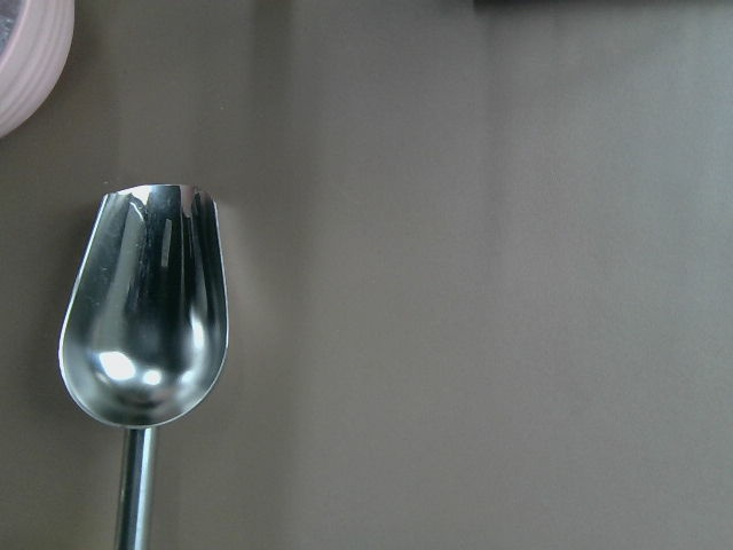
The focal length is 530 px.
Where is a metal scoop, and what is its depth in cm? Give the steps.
Location: (142, 309)
Edges: (60, 367), (222, 367)
Size in pixels = 222 - 60 = 162 px
Physical size ≈ 9.0 cm
Depth = focal length * physical size / size in pixels = 530 * 9.0 / 162 = 29.4 cm
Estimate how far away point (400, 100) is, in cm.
33.8
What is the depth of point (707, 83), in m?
0.333
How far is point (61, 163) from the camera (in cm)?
34.3
